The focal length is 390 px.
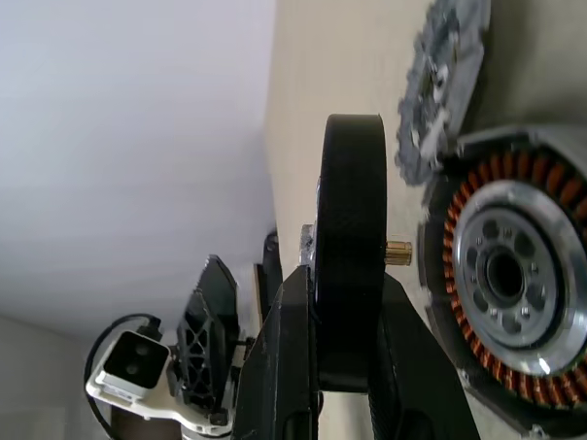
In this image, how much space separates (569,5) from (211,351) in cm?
24.3

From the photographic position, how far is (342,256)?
73 mm

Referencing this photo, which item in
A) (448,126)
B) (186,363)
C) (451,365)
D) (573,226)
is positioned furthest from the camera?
(186,363)

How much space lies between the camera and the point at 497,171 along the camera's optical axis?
0.439ft

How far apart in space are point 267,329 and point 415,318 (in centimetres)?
2.8

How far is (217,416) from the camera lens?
0.874 feet

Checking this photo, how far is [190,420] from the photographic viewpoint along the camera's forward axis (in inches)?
10.41

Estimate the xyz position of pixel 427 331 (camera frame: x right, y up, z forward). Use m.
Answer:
(0.024, -0.020, 0.070)

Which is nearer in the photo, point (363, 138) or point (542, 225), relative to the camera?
point (363, 138)

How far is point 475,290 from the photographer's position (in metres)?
0.14

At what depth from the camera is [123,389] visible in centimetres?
26.1

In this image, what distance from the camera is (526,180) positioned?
0.400 feet

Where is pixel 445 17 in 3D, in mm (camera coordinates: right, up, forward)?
(71, 94, 178)

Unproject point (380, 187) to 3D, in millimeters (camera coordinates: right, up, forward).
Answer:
(17, 6, 76)

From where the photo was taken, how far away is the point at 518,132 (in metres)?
0.12

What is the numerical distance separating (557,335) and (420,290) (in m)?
0.13

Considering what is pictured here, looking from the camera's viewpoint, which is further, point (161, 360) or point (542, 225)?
point (161, 360)

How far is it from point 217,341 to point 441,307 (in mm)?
142

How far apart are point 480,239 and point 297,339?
0.340 feet

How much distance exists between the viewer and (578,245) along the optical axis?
0.347 feet

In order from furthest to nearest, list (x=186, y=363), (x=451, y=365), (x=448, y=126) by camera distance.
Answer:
(x=186, y=363) > (x=448, y=126) > (x=451, y=365)

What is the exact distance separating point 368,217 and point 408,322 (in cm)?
2.1
